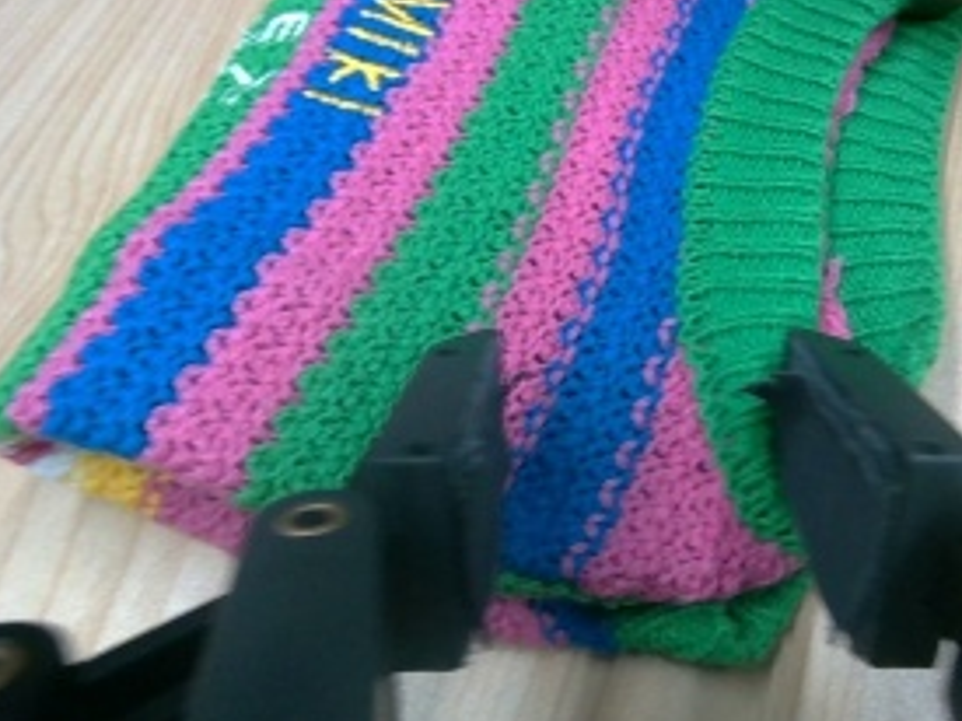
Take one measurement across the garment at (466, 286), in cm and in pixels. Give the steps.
Physical size ≈ 12.9 cm
Edge pixels: (91, 243), (939, 341)
Size in pixels = √((939 − 91)² + (341 − 243)²) = 854 px
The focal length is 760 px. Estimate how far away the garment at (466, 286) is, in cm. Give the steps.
Distance = focal length × physical size / size in pixels = 760 × 12.9 / 854 = 11.5 cm
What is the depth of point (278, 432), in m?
0.10
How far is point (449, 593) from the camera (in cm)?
7.7
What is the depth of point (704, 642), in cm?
10.2
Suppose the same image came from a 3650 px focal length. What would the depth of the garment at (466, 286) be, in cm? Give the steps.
Distance = focal length × physical size / size in pixels = 3650 × 12.9 / 854 = 55.1 cm
